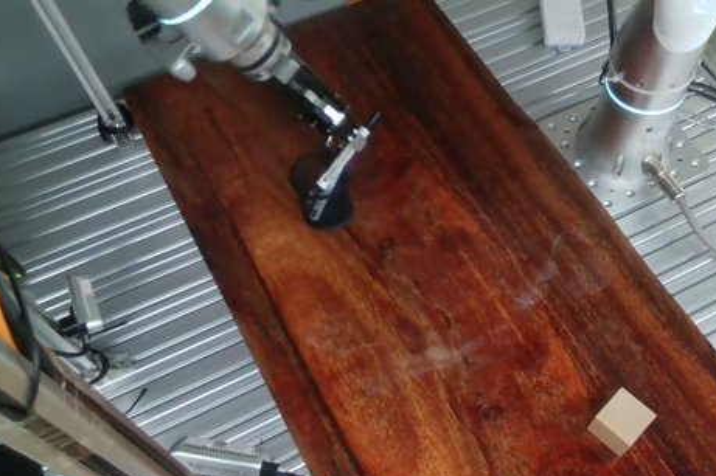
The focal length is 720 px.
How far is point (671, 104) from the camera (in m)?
1.068
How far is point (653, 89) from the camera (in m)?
1.032
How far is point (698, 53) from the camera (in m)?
0.988
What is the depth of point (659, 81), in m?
1.017
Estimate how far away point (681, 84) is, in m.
1.032
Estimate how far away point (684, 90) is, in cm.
105.9
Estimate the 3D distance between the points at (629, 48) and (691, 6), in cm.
12.5
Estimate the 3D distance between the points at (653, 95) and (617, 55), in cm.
7.9
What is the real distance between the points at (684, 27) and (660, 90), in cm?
12.2
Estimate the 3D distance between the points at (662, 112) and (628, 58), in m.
0.109
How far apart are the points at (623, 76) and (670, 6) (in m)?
0.164
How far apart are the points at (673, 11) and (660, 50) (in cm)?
7.8
